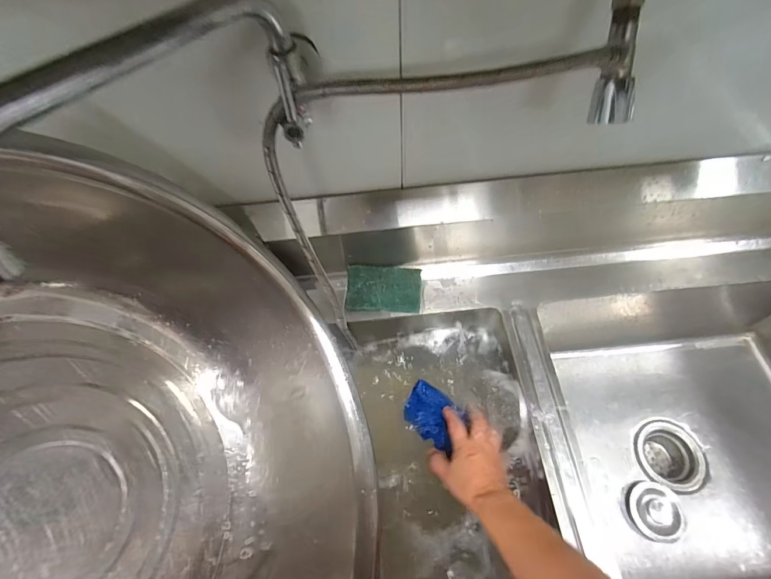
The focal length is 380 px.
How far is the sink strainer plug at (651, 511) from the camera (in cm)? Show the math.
Opposite edges: (655, 482), (655, 542)
Physical size ≈ 9.5 cm
Size in pixels = 542 − 482 = 60 px
Depth = focal length × physical size / size in pixels = 380 × 9.5 / 60 = 60.2 cm
